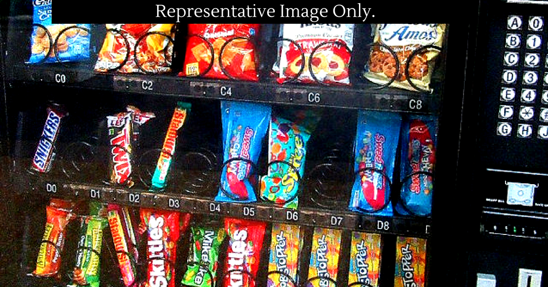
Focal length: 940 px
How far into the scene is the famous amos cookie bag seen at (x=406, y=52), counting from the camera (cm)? 154.5
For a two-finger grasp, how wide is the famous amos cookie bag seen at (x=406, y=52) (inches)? 4.9
